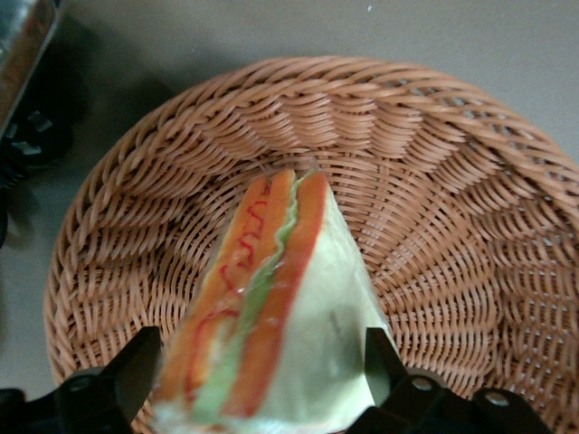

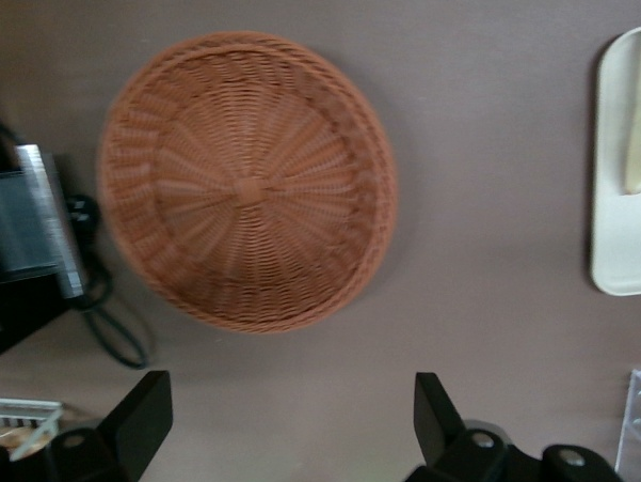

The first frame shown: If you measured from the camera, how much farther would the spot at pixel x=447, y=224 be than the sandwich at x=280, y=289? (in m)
It's 0.058 meters farther away.
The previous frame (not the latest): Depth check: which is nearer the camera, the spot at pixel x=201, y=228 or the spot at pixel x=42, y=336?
That's the spot at pixel x=201, y=228.
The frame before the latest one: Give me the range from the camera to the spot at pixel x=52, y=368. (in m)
I'd say 0.192 meters.
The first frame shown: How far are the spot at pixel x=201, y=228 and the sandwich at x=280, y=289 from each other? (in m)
Roughly 0.091 meters.
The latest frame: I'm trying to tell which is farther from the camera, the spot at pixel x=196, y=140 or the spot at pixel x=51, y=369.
I'd go with the spot at pixel x=51, y=369.
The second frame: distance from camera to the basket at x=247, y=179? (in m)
Its depth is about 0.438 meters.
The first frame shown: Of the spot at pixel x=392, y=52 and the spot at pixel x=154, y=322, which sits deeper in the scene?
The spot at pixel x=154, y=322, I'd say.
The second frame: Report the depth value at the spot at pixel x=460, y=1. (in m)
0.383 meters from the camera.
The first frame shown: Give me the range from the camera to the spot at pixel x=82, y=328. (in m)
I'd say 0.194 meters.
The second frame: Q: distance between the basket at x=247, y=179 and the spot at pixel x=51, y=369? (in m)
Around 0.389 meters.
